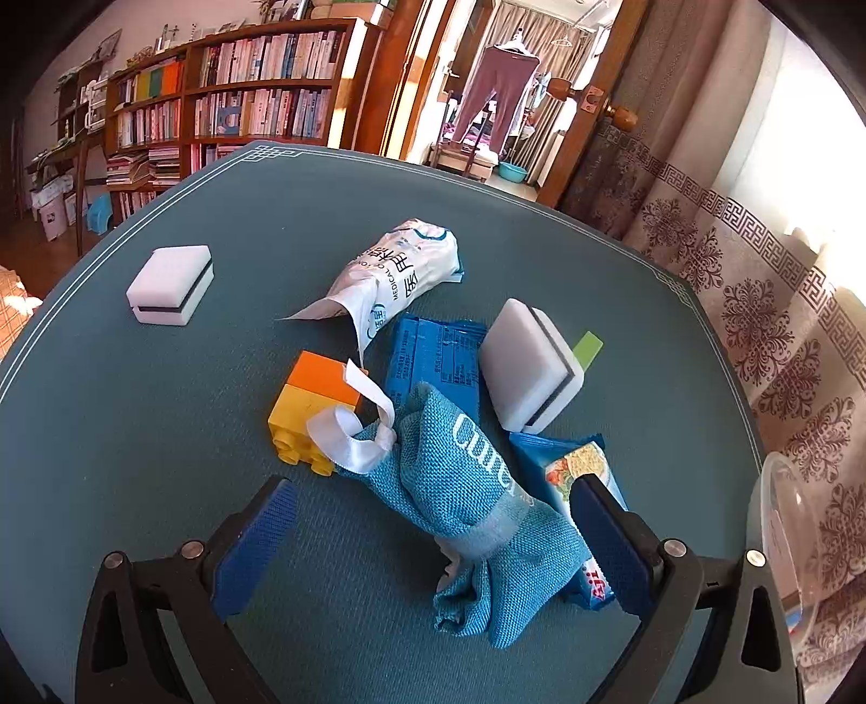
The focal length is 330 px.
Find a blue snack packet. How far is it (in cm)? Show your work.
Position in the image: (437, 353)
Edge pixels: (389, 363), (478, 372)
Size in pixels = √((478 − 389)² + (372 − 363)²) = 89 px
Real size ≈ 4.5 cm
Depth = focal length × real size ÷ size in pixels = 330 × 4.5 ÷ 89 = 16.7 cm
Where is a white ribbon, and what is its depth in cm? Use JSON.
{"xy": [332, 429], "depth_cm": 9.9}
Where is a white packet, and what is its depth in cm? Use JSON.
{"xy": [416, 255], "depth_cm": 18.4}
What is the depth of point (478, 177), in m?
2.841
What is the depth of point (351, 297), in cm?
14.5
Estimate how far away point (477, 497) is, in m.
0.097
